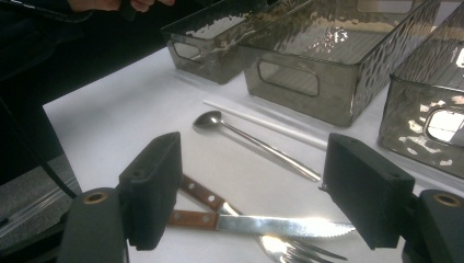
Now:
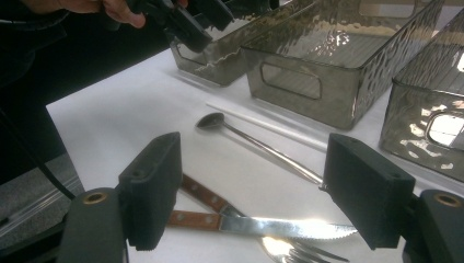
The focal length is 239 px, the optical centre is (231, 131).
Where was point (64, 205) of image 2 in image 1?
[63, 205]
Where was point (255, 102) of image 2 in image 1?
[253, 100]
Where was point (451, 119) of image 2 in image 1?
[450, 115]
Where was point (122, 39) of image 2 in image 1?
[119, 38]
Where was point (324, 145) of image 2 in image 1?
[323, 143]
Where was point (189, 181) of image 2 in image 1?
[187, 180]
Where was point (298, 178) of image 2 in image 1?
[296, 175]
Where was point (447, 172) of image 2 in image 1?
[446, 169]
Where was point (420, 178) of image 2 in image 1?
[419, 174]
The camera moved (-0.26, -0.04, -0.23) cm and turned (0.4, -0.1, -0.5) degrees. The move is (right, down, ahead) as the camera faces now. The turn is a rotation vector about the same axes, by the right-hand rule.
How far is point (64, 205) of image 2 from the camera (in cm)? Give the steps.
Match in image 1: (63, 205)
Lens distortion: small
With the camera's turn undone = (63, 205) rotated by (-0.4, 0.1, 0.5) degrees = (63, 205)
Shift in x = 63 - 64 = -1 px, too small to triangulate
Depth by eye ≈ 115.0 cm
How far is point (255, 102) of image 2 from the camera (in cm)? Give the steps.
Match in image 1: (253, 100)
Lens distortion: small
With the camera's turn undone = (253, 100) rotated by (-0.4, 0.1, 0.5) degrees = (254, 102)
Shift in x = 254 - 255 = -1 px, too small to triangulate
Depth by eye ≈ 34.0 cm
